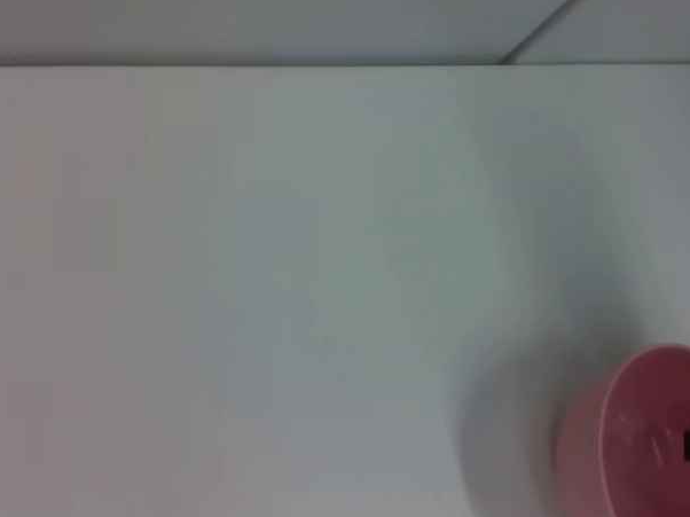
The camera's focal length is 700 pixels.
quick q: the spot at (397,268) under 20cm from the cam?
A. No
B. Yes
A
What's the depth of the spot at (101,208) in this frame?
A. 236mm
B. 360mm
B
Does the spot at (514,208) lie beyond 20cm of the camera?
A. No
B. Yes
B
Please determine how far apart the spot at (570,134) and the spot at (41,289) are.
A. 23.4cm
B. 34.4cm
B
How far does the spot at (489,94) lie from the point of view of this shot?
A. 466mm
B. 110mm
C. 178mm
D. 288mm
A
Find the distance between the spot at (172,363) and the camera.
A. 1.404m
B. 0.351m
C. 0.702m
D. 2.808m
B
